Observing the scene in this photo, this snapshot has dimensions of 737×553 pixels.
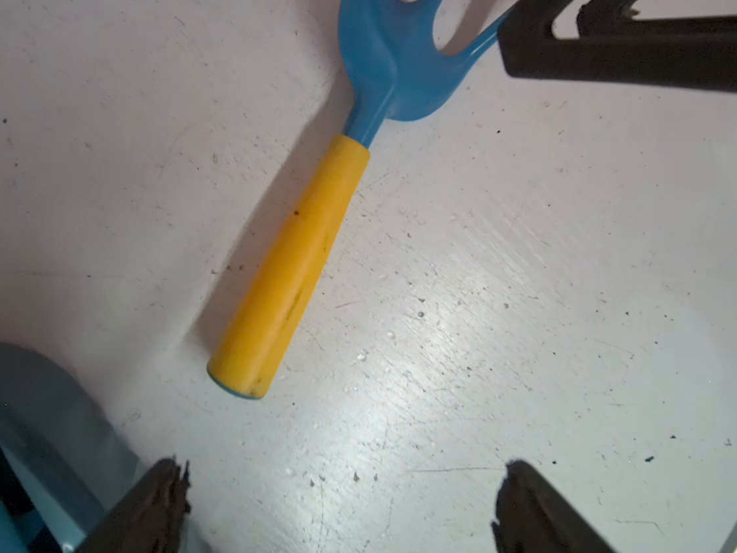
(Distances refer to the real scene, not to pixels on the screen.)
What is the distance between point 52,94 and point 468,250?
0.587 feet

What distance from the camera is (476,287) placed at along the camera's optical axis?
0.701ft

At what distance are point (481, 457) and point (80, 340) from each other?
7.28 inches

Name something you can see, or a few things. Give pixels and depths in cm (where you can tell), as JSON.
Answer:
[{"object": "rake", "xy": [292, 265], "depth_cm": 17.0}, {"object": "storage box", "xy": [32, 389]}]

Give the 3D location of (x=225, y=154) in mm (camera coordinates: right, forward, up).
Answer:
(-57, 169, 46)

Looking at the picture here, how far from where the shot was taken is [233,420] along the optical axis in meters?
0.186

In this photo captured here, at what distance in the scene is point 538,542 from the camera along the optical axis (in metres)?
0.083

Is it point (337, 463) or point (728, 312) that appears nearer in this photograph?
point (337, 463)

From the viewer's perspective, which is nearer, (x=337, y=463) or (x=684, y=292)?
(x=337, y=463)

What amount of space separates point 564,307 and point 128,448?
204mm

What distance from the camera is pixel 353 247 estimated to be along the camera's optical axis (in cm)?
19.2

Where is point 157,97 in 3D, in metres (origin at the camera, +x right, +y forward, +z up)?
(-0.081, 0.159, 0.064)

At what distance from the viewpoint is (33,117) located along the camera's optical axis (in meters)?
0.147

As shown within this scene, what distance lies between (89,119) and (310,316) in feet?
0.365

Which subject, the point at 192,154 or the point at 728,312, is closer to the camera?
the point at 192,154

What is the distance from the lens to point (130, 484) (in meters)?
0.151

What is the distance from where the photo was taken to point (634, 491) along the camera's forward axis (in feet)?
0.858

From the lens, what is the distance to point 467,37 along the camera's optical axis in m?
0.194
